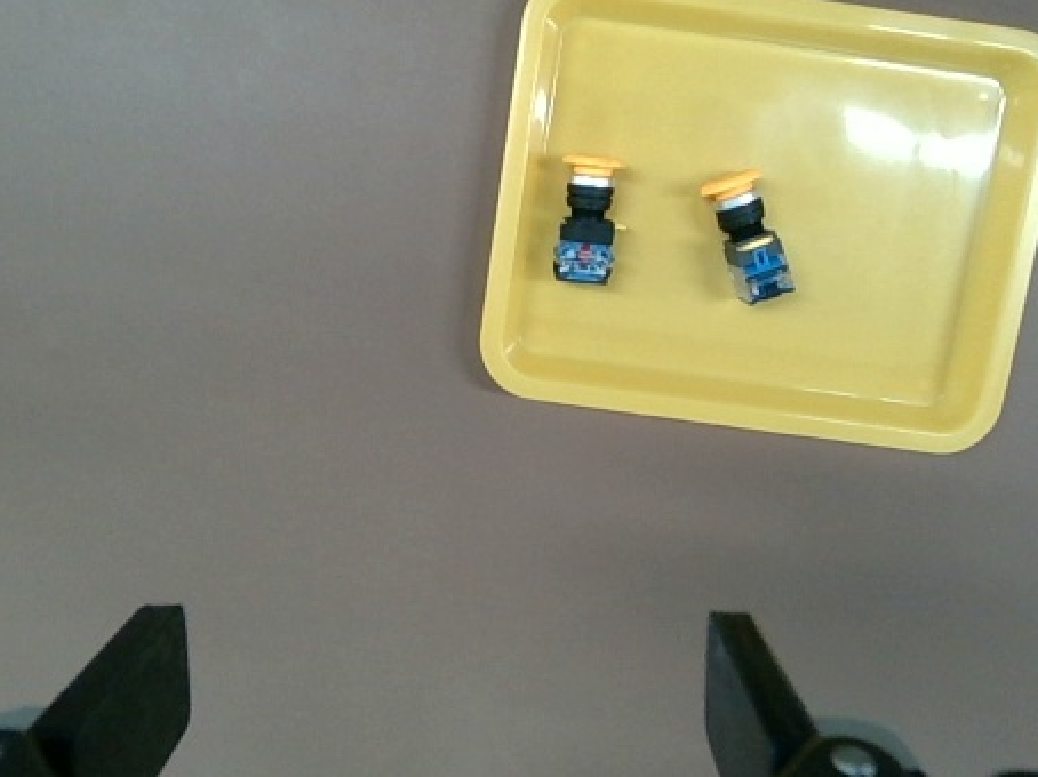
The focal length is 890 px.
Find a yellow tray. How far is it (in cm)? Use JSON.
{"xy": [901, 133], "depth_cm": 55.9}
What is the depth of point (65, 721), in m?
0.114
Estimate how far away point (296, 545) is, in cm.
59.9
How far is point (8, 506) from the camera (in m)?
0.598
